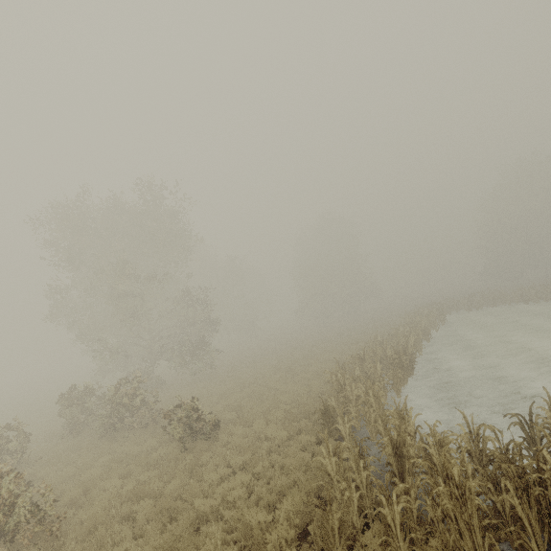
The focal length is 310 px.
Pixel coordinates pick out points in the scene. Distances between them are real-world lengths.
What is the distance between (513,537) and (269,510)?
16.9 feet

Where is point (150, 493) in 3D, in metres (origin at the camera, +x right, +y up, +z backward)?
(-3.74, -6.57, -9.03)

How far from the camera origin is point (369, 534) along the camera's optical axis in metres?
5.86

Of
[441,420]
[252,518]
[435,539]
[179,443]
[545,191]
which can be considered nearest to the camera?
[435,539]

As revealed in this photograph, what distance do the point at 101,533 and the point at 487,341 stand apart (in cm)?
2332

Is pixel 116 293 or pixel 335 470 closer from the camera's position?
pixel 335 470

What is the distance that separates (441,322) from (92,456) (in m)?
28.7

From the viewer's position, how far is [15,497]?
7.96 metres

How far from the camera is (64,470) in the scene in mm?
12171

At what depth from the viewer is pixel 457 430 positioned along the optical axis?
33.6 feet

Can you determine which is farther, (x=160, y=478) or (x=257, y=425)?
(x=257, y=425)

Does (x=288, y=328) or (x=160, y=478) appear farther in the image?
(x=288, y=328)

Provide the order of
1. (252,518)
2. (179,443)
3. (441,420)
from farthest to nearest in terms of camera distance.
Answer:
1. (179,443)
2. (441,420)
3. (252,518)

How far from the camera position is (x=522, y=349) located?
17.9 meters

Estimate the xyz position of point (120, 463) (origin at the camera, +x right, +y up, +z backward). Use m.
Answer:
(-6.32, -7.67, -12.27)

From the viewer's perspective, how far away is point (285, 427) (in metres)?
12.4

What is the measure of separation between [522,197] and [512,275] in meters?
11.5

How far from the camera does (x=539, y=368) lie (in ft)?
47.5

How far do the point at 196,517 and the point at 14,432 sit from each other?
63.5ft
